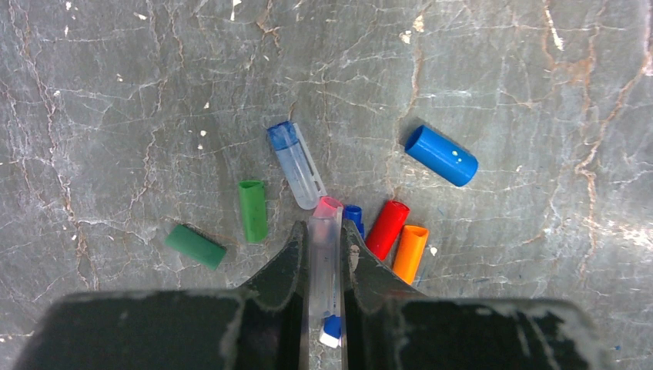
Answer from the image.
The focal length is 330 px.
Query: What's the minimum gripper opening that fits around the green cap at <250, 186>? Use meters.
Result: about 0.012 meters
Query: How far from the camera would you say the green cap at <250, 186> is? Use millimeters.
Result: about 163 millimeters
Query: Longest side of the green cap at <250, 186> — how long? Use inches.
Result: about 1.2 inches
